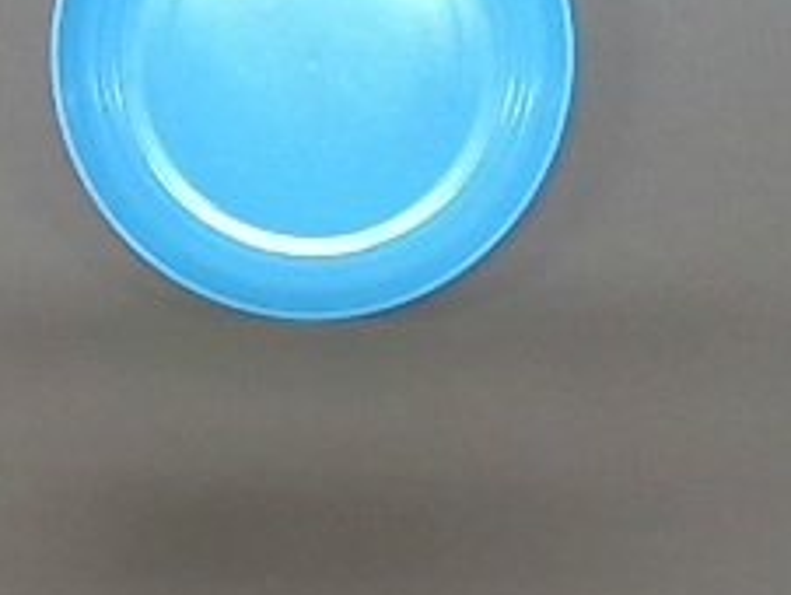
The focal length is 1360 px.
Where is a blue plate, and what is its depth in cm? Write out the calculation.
Position in the image: (316, 47)
Endpoints: (54, 54), (572, 54)
Span in the image = 572 - 54 = 518 px
True span ≈ 19.8 cm
Depth = focal length * true span / span in the image = 1360 * 19.8 / 518 = 52.0 cm
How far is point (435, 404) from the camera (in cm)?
56.2
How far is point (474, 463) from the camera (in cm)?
56.6
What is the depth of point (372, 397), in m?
0.563
